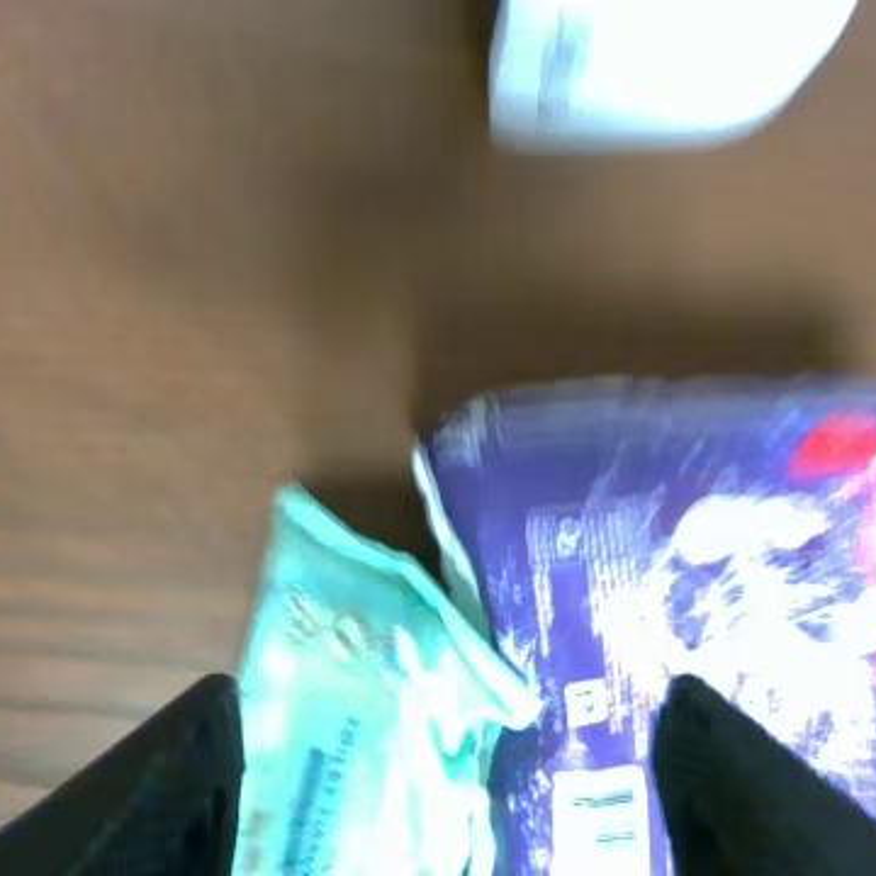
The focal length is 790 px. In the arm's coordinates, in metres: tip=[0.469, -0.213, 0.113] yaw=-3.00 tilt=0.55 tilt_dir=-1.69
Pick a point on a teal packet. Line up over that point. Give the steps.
Teal packet: pixel (380, 694)
Spot straight below the gripper: (377, 609)
Gap right in the image ≈ 0.000 m
Gap up in the image ≈ -0.018 m
Image right, in the arm's axes = (cos(yaw), sin(yaw)) = (cos(-3.00), sin(-3.00)) = (-0.990, -0.141)
Image up, in the arm's axes = (-sin(yaw), cos(yaw)) = (0.141, -0.990)
Move = gap right * image right + gap up * image up = 0.000 * (-0.990, -0.141) + (-0.018) * (0.141, -0.990) = (-0.003, 0.018) m
New position = tip + move = (0.469, -0.213) + (-0.003, 0.018) = (0.466, -0.195) m
Distance to move = sqrt((-0.003)^2 + 0.018^2) = 0.018 m
Lined up already (within 0.02 m)? 0.018 < 0.02, so yes
